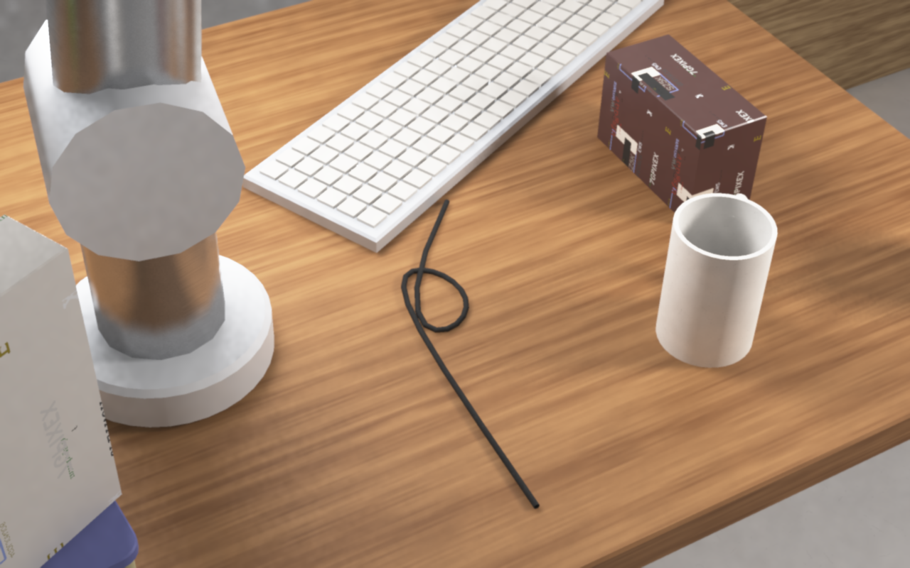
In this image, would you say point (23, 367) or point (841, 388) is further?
point (841, 388)

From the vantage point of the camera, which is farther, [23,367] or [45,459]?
[45,459]

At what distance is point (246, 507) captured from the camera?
858 millimetres

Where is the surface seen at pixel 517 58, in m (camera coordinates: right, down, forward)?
(0.053, -0.193, 1.200)

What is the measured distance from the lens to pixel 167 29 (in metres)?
0.751

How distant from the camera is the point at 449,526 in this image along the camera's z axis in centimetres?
85.1

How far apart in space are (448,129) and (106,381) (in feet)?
1.219

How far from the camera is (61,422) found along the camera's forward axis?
2.192 ft

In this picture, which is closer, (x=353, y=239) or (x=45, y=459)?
(x=45, y=459)

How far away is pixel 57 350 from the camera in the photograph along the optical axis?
644 millimetres

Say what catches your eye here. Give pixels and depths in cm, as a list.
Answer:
- mug [713, 285]: 90.5 cm
- box [678, 123]: 103.1 cm

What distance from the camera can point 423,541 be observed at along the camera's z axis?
2.763ft

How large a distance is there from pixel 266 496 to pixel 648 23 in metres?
0.624

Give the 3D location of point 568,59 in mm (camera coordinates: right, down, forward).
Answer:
(97, -192, 1199)

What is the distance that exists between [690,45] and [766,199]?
0.219 meters

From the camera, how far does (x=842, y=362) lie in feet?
3.152

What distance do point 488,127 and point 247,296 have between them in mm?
279

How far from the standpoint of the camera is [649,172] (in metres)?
1.089
